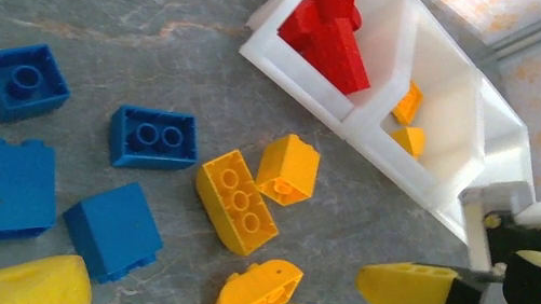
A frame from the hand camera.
For a straight-on approach to the curved yellow brick at pixel x=252, y=294, shift the end effector 2 centimeters left and 13 centimeters down.
The gap between the jaw tips and the blue brick at pixel x=24, y=84 is about 20 centimeters.
The fingertips would draw even with the curved yellow brick at pixel x=252, y=294 after a forward move of 11 centimeters.
